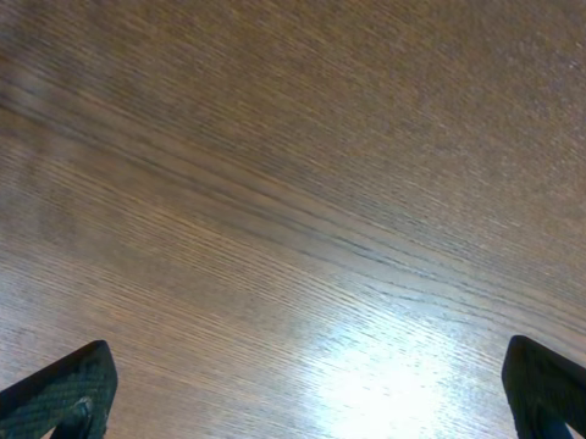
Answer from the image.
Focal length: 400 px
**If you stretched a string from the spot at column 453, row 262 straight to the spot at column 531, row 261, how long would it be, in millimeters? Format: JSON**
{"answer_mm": 46}

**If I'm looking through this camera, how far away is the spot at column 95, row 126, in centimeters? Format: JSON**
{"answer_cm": 18.1}

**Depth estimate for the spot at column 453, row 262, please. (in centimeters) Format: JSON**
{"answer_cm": 21.4}

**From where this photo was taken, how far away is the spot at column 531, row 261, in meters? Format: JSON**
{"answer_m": 0.216}

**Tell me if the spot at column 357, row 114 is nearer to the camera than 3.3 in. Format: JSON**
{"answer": false}

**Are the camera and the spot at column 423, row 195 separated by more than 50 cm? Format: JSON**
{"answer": false}

